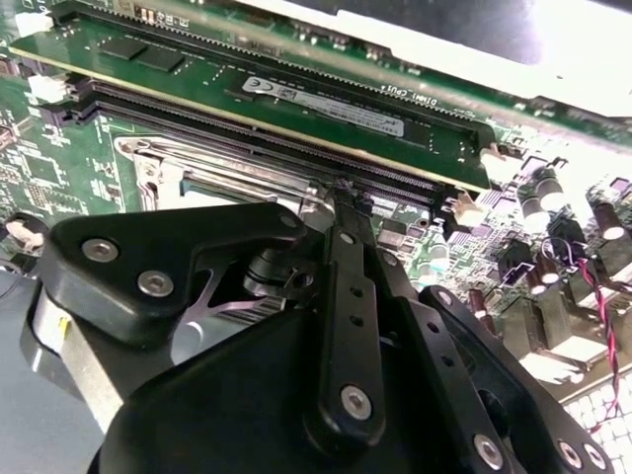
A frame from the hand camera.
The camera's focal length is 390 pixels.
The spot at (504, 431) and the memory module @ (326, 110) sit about 0.093 metres from each other.
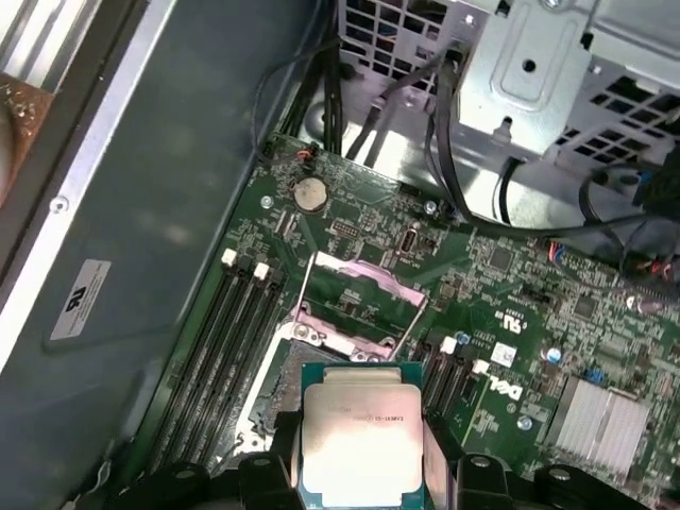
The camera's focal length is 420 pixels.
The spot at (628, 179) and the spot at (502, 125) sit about 0.150 metres from each other.
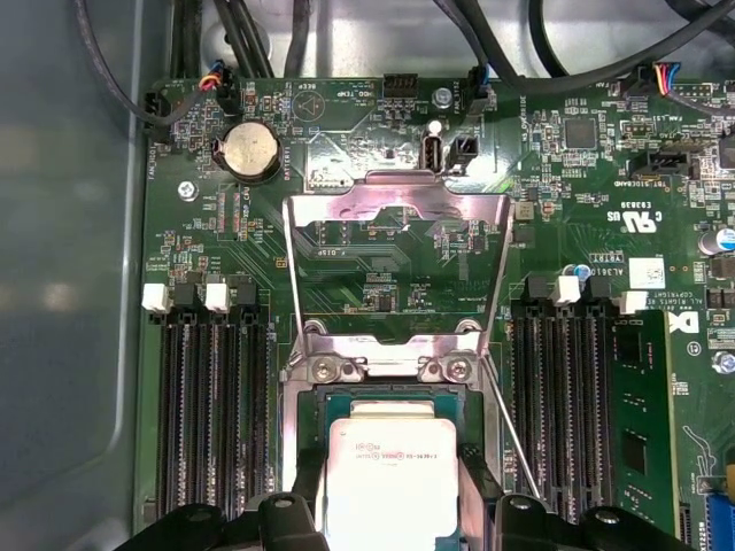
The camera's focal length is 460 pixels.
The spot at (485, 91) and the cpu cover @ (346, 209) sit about 0.063 metres from each other.
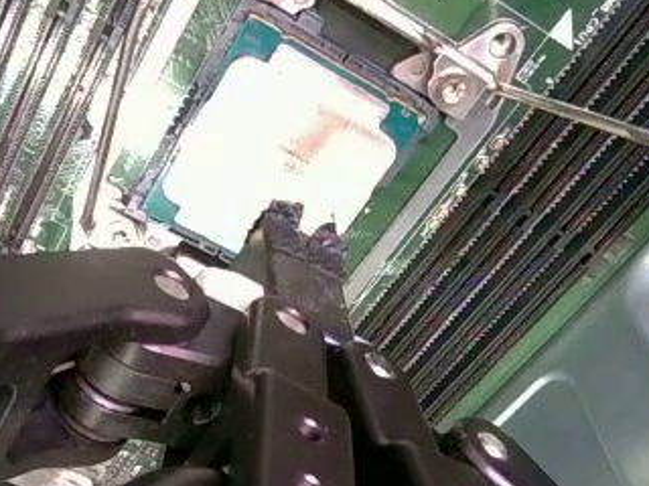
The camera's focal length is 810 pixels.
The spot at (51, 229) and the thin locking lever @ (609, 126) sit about 0.128 metres from each other.
